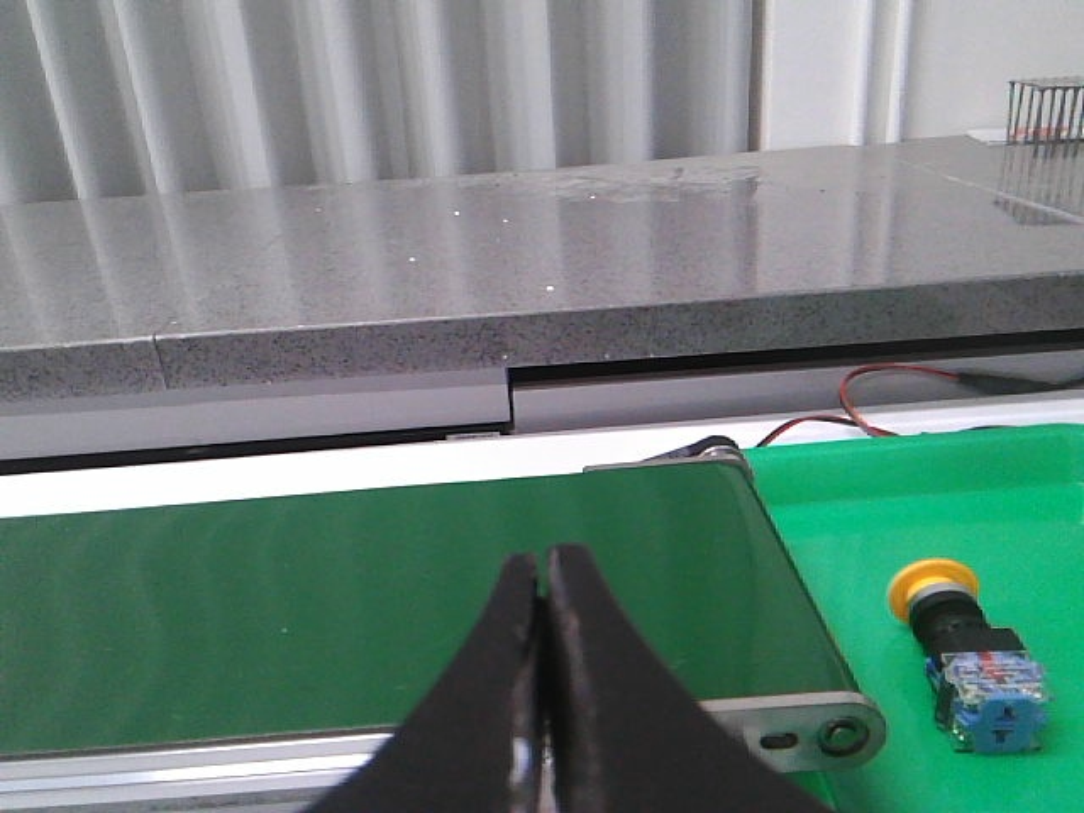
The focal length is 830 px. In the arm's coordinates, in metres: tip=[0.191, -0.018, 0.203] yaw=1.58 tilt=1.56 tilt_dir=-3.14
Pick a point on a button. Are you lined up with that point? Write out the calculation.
Button: pixel (957, 652)
Where the gripper would land if lowered vertically: below the picture
Error right in the picture ~ 0.147 m
Error up in the picture ~ 0.169 m
Picture right, in the arm's axes = (cos(yaw), sin(yaw)) = (cos(1.58), sin(1.58)) = (-0.009, 1.000)
Picture up, in the arm's axes = (-sin(yaw), cos(yaw)) = (-1.000, -0.009)
Move = error right * picture right + error up * picture up = 0.147 * (-0.009, 1.000) + 0.169 * (-1.000, -0.009) = (-0.170, 0.145) m
New position = tip + move = (0.191, -0.018) + (-0.170, 0.145) = (0.021, 0.127) m
Length of the move = sqrt((-0.170)**2 + 0.145**2) = 0.223 m
Lined up (within 0.02 m)? 0.223 >= 0.02, so no
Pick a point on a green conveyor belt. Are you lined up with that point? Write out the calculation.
Green conveyor belt: pixel (339, 593)
Where the gripper would land if lowered vertically: below the picture
Error right in the picture ~ -0.090 m
Error up in the picture ~ 0.178 m
Picture right, in the arm's axes = (cos(yaw), sin(yaw)) = (cos(1.58), sin(1.58)) = (-0.009, 1.000)
Picture up, in the arm's axes = (-sin(yaw), cos(yaw)) = (-1.000, -0.009)
Move = error right * picture right + error up * picture up = -0.090 * (-0.009, 1.000) + 0.178 * (-1.000, -0.009) = (-0.177, -0.092) m
New position = tip + move = (0.191, -0.018) + (-0.177, -0.092) = (0.014, -0.110) m
Length of the move = sqrt((-0.177)**2 + (-0.092)**2) = 0.199 m
Lined up (within 0.02 m)? 0.199 >= 0.02, so no
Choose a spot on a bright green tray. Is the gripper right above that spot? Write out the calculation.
Bright green tray: pixel (947, 490)
Where the gripper would land if lowered vertically: below the picture
Error right in the picture ~ 0.217 m
Error up in the picture ~ 0.331 m
Picture right, in the arm's axes = (cos(yaw), sin(yaw)) = (cos(1.58), sin(1.58)) = (-0.009, 1.000)
Picture up, in the arm's axes = (-sin(yaw), cos(yaw)) = (-1.000, -0.009)
Move = error right * picture right + error up * picture up = 0.217 * (-0.009, 1.000) + 0.331 * (-1.000, -0.009) = (-0.333, 0.214) m
New position = tip + move = (0.191, -0.018) + (-0.333, 0.214) = (-0.142, 0.196) m
Length of the move = sqrt((-0.333)**2 + 0.214**2) = 0.396 m
Lined up (within 0.02 m)? 0.396 >= 0.02, so no
